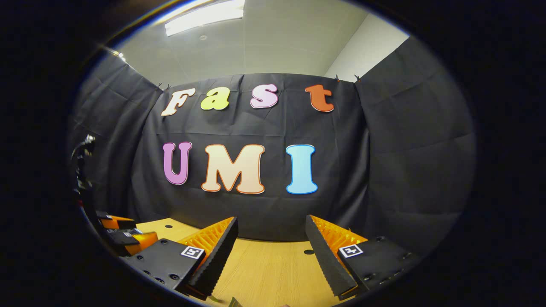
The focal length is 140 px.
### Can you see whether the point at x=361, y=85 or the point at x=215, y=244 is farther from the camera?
The point at x=361, y=85

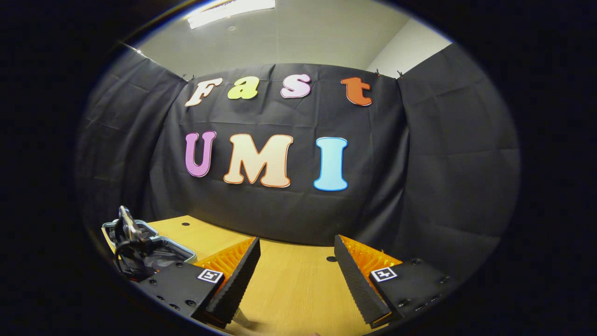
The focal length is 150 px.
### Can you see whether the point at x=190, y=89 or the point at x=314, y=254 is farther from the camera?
The point at x=190, y=89

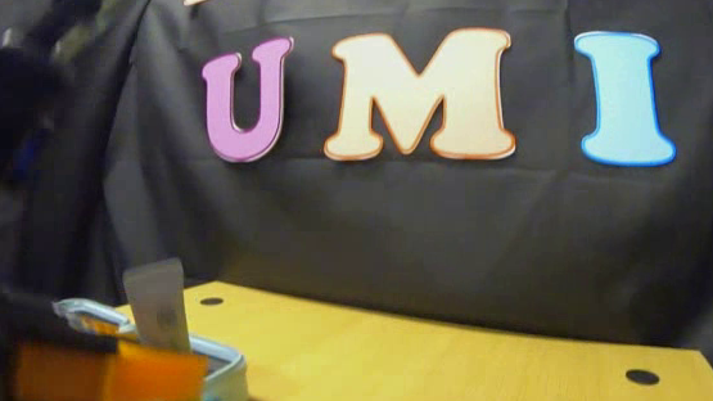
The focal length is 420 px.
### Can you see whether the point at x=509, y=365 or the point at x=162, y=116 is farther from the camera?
The point at x=162, y=116

